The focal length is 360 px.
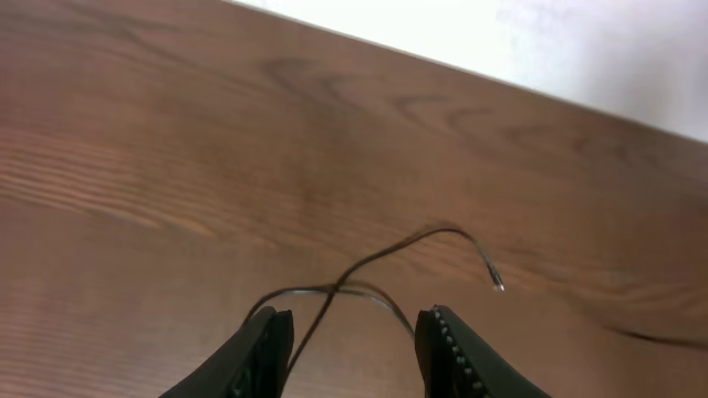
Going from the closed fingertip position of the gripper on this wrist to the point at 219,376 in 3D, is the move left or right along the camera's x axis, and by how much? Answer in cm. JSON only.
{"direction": "left", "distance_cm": 2.2}

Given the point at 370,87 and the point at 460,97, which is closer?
the point at 370,87

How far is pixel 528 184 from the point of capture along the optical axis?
563 mm

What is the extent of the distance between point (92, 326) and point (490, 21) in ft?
2.044

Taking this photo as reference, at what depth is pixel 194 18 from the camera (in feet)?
1.662

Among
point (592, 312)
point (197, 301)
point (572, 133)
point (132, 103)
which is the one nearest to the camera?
point (197, 301)

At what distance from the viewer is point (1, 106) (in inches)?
15.98

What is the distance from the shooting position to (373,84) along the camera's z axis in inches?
21.55

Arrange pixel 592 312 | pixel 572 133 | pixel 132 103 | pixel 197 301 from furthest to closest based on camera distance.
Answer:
pixel 572 133, pixel 592 312, pixel 132 103, pixel 197 301

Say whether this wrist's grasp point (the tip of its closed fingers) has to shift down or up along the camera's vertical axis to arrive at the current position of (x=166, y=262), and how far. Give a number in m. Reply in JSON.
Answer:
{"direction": "down", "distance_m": 0.037}

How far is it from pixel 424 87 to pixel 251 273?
382 mm

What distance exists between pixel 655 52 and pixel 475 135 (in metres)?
0.291

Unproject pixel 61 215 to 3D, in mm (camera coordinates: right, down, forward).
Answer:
(-321, 17, 386)

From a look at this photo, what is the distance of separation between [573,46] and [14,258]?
759mm

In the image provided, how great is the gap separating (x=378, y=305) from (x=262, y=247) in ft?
0.520

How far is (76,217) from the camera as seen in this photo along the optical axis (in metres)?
0.389

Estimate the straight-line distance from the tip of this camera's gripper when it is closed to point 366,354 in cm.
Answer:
35.7

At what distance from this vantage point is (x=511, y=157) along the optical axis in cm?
57.1

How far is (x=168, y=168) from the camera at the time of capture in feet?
1.414

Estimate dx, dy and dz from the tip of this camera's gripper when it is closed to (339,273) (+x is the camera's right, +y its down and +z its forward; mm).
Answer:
(-21, 57, 347)

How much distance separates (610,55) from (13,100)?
2.646 feet

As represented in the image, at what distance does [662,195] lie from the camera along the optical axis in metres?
0.631

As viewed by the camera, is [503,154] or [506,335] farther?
[503,154]

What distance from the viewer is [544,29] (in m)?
0.517

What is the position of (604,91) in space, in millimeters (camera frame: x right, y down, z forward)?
(431, -189, 619)

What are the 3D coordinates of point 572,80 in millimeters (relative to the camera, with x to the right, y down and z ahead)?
(366, -203, 605)

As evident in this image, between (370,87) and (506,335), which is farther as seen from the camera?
(370,87)
